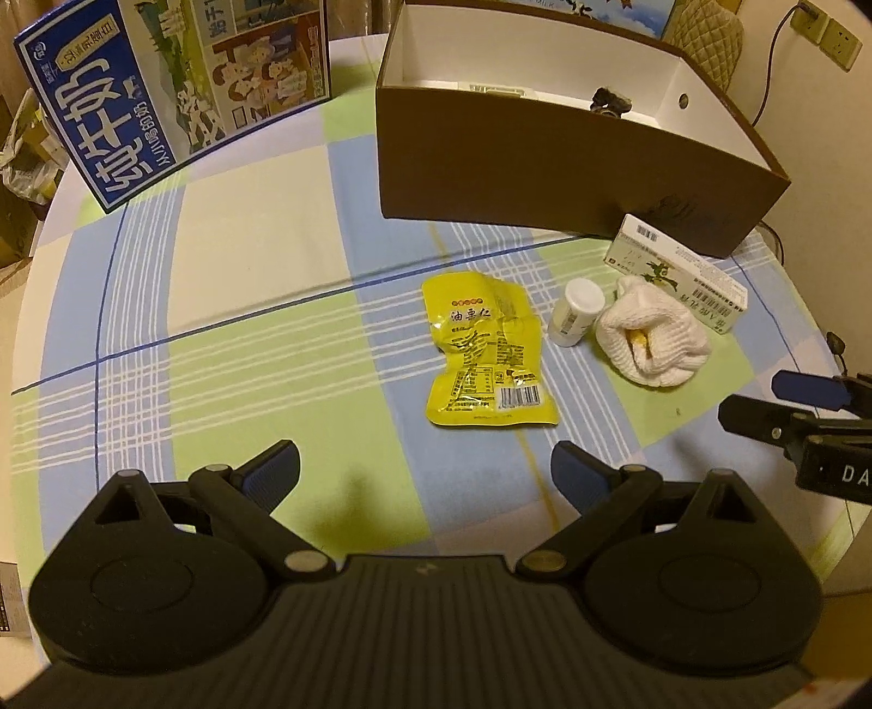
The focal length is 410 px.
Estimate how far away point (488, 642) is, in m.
0.042
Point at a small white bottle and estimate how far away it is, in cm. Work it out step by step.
Location: (575, 313)
Endpoints: (556, 303), (593, 323)
Size in the image = sqrt((593 - 556)^2 + (323 - 303)^2) = 42 px
Actual size: about 2.6 cm
Distance = focal length * actual size / size in the image = 410 * 2.6 / 42 = 25.4 cm
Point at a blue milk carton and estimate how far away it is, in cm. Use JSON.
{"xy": [164, 92], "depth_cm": 25.4}
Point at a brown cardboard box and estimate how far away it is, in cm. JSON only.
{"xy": [545, 180], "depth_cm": 26.6}
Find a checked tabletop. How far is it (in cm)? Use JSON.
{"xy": [246, 337], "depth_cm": 26.1}
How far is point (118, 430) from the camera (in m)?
0.223
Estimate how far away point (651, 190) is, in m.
0.260
